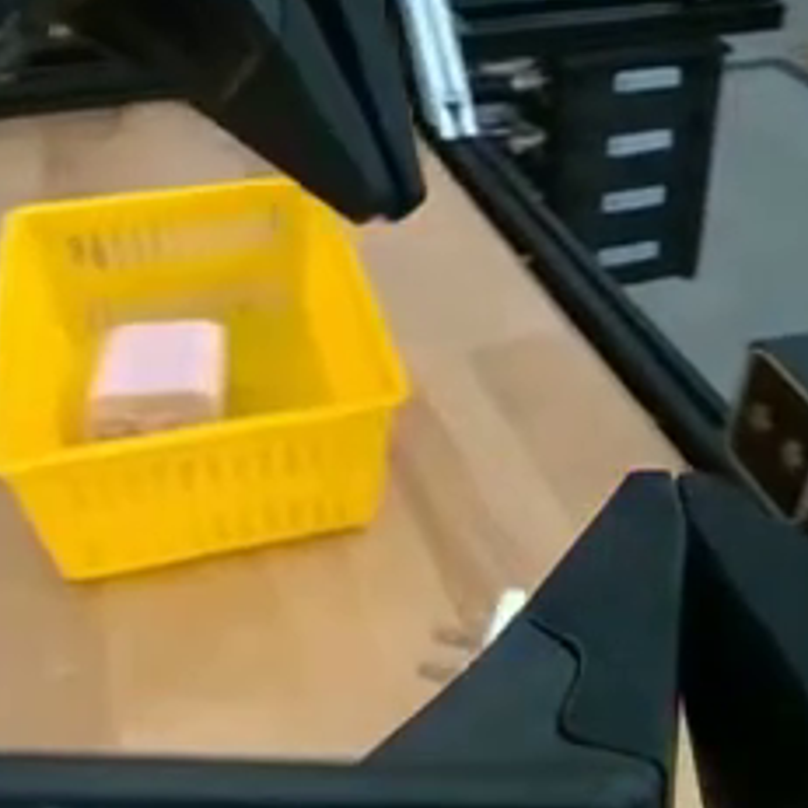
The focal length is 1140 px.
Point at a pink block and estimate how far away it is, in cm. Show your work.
Position in the image: (159, 369)
Endpoints: (92, 379), (225, 379)
Apparent span = 225 - 92 = 133 px
Physical span ≈ 4.2 cm
Distance = focal length · physical span / apparent span = 1140 · 4.2 / 133 = 36.0 cm
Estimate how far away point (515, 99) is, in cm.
73.8
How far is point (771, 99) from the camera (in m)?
3.061
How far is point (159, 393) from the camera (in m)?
0.361
